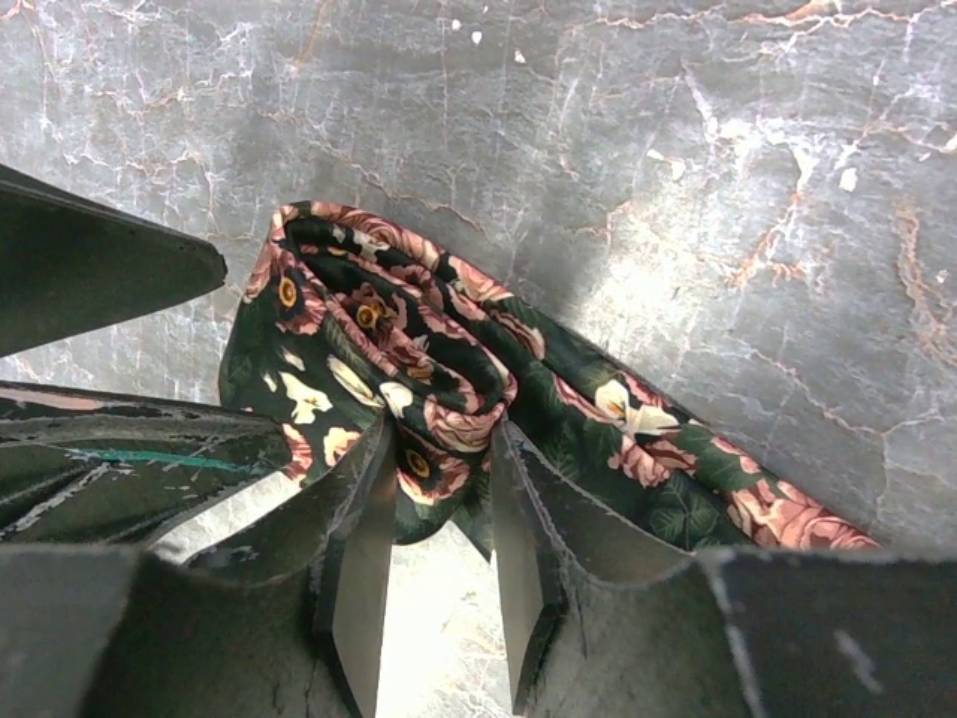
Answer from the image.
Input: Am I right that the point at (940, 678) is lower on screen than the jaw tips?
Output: yes
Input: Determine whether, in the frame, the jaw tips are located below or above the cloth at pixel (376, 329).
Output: below
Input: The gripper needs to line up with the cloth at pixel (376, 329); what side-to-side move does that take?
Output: left by 0.015 metres
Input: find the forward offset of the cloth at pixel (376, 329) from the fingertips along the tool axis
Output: around 0.018 metres
